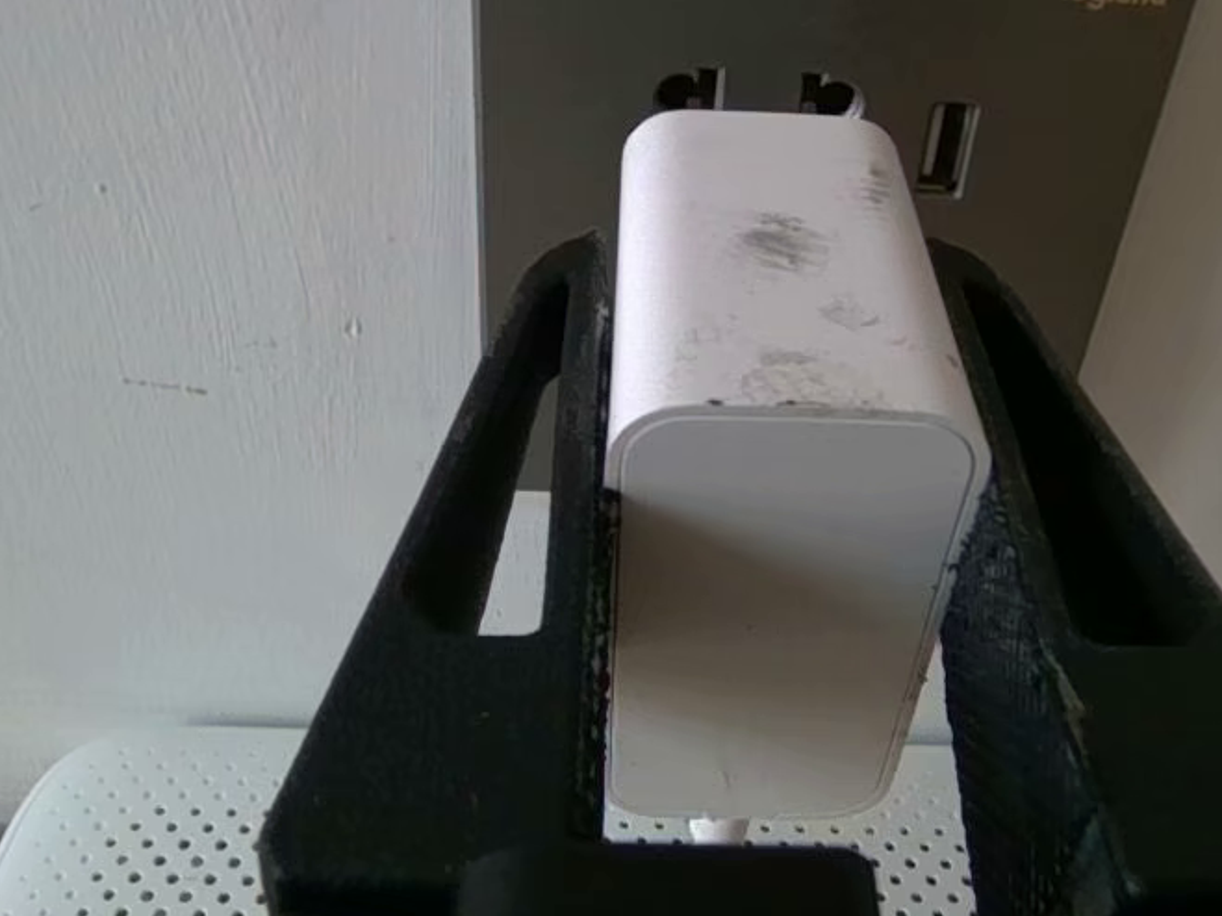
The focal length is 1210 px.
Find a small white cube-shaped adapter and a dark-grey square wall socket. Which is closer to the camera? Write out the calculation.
Small white cube-shaped adapter: pixel (796, 457), depth ≈ 8.3 cm
Dark-grey square wall socket: pixel (987, 30), depth ≈ 13.9 cm
Comparison: 8.3 < 13.9
Closer: small white cube-shaped adapter
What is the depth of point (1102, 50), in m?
0.14
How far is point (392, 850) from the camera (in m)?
0.07
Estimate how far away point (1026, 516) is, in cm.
8.5
